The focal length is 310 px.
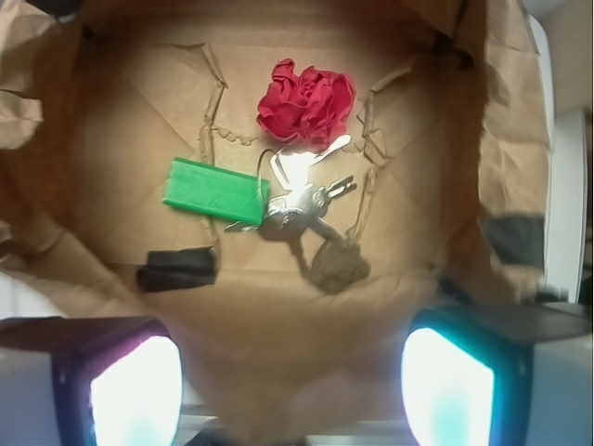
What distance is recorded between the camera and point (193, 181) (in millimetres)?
187

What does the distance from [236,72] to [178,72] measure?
39 millimetres

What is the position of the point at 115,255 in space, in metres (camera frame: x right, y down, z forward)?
(-0.114, 0.019, 0.205)

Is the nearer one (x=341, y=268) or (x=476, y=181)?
(x=476, y=181)

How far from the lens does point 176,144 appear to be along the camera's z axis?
0.205 meters

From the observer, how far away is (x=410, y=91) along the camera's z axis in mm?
203

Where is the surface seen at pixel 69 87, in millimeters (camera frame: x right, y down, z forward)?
(-139, -91, 188)

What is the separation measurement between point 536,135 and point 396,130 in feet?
0.342

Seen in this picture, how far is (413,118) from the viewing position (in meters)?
0.204

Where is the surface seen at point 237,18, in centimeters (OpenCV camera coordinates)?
(-3.1, -14.3, 20.1)

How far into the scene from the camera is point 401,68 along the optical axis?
0.663ft

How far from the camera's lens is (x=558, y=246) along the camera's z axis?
0.676 feet

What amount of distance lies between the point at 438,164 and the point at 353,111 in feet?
0.224

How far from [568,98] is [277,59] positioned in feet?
0.657

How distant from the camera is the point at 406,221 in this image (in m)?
0.206

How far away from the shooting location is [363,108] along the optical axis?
0.204 m

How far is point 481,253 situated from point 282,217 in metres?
0.119

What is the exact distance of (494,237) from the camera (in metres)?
0.109

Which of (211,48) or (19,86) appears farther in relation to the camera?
(211,48)

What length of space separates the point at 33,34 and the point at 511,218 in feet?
0.683
